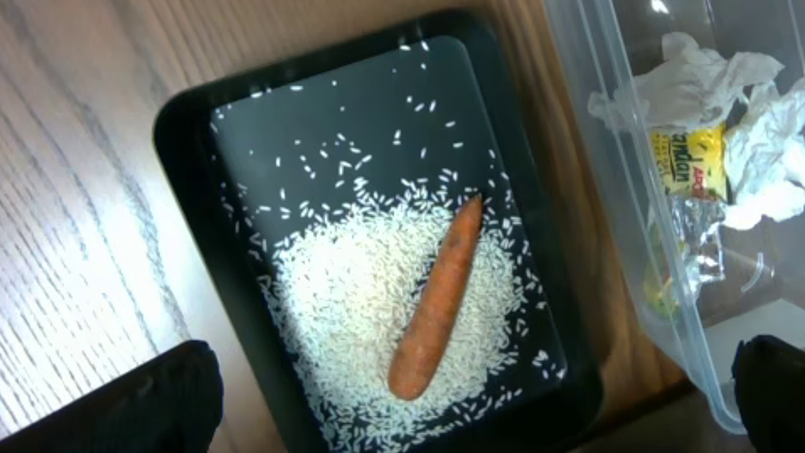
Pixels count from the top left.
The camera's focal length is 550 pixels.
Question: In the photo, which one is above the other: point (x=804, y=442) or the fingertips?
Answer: the fingertips

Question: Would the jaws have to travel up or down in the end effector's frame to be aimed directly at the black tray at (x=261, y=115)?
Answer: down

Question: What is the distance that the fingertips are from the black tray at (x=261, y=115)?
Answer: 26.5cm

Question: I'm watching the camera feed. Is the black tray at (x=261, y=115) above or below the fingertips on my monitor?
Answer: above

